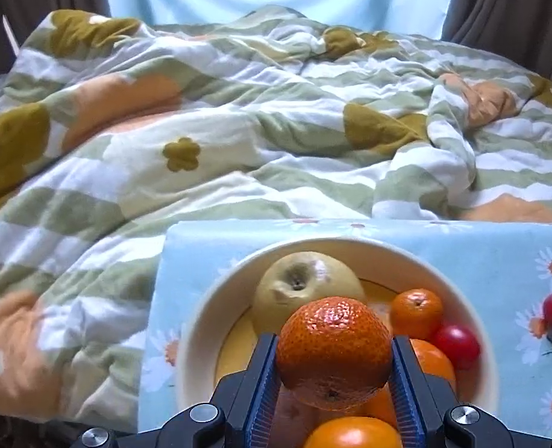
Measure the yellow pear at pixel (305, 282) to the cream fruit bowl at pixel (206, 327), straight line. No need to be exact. 0.07 m
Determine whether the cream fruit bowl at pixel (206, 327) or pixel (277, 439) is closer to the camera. pixel (277, 439)
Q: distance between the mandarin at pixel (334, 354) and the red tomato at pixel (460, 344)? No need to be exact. 0.14 m
